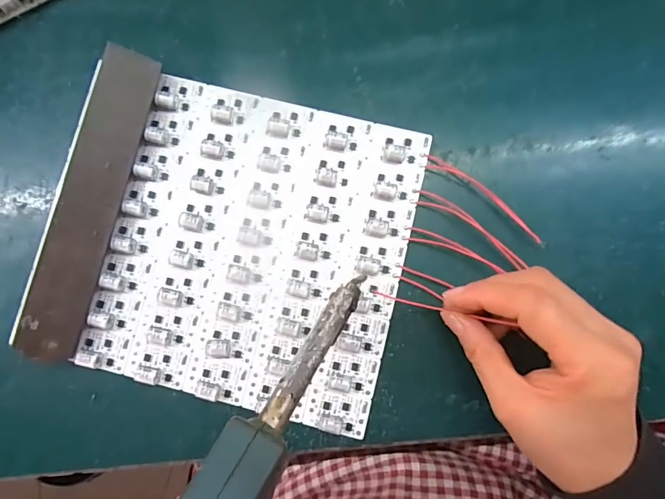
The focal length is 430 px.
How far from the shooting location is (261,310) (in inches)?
11.02

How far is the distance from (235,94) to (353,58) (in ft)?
0.282

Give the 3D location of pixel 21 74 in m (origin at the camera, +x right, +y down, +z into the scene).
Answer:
(-0.217, -0.122, 0.290)

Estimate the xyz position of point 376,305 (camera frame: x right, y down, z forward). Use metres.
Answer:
(0.028, 0.036, 0.280)

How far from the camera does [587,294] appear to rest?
0.284 m

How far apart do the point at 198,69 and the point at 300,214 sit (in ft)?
0.415

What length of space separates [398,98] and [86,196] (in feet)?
0.703

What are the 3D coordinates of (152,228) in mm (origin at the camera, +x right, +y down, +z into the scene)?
(-121, -14, 284)

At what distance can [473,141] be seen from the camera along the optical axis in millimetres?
297

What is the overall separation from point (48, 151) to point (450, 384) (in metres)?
0.312

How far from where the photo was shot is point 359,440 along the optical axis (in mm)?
271

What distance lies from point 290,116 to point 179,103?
7.7cm

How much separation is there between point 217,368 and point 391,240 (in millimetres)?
141

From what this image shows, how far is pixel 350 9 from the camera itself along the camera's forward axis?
0.305m

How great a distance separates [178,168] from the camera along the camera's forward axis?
288 millimetres

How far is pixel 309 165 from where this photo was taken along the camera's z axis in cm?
29.1

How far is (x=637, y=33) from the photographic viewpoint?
0.997 feet

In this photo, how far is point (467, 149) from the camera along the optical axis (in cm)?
29.6
